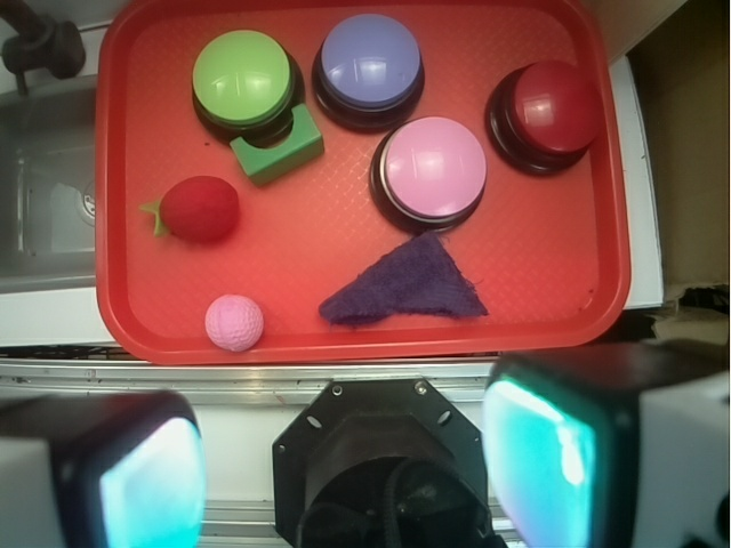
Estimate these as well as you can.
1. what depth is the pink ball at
Seen from the camera, the pink ball lies at a depth of 0.26 m.
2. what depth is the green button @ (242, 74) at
Seen from the camera, the green button @ (242, 74) lies at a depth of 0.26 m.
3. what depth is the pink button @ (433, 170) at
Seen from the camera, the pink button @ (433, 170) lies at a depth of 0.26 m.
